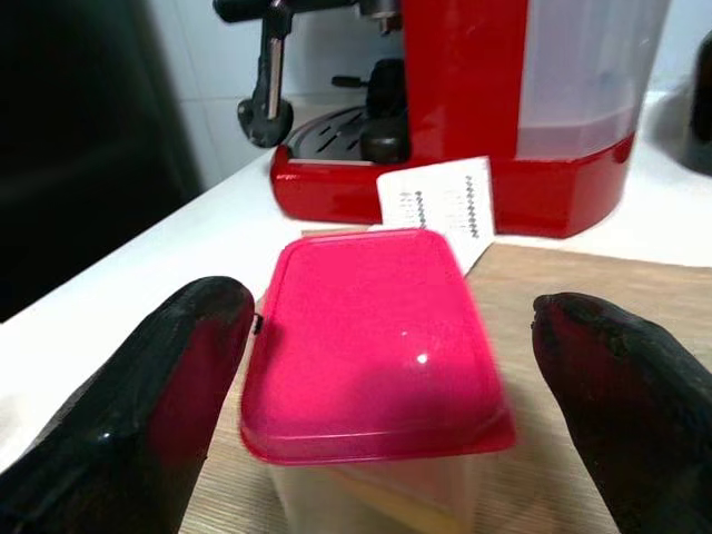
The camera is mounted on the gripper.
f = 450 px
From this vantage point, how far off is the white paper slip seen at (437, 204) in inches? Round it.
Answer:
I'd say 11 inches.
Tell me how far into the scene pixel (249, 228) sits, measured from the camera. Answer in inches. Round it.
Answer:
About 13 inches from the camera.
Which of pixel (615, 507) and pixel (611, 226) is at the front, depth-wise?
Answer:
Pixel (615, 507), I think.
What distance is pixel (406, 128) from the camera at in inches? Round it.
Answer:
Depth: 12 inches.
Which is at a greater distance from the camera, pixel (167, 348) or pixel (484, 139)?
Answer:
Pixel (484, 139) is deeper.
